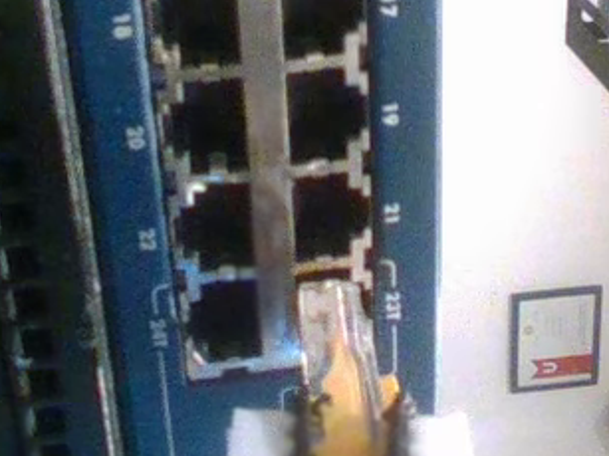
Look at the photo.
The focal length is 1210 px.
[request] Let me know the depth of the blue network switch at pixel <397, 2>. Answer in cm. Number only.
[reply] 14
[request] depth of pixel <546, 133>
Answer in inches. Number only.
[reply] 152
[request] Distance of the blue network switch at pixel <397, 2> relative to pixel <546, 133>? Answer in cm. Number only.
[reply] 381
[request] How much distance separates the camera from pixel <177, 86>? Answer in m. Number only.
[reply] 0.14
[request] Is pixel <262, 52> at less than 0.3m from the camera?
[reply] Yes.
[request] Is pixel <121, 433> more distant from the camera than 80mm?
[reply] Yes.
